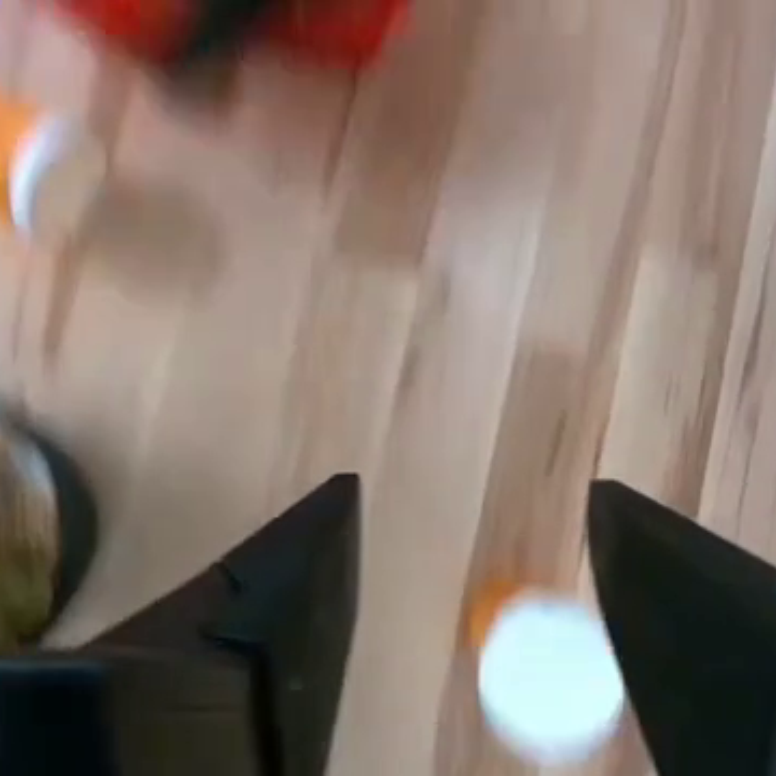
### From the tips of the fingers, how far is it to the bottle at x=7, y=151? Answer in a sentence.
It measures 231mm.

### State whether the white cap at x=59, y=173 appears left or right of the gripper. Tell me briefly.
Left for the white cap at x=59, y=173.

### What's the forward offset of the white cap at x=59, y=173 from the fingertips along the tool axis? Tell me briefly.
About 171mm.

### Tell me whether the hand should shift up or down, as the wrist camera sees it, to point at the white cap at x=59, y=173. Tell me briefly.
Up, toward the white cap at x=59, y=173.

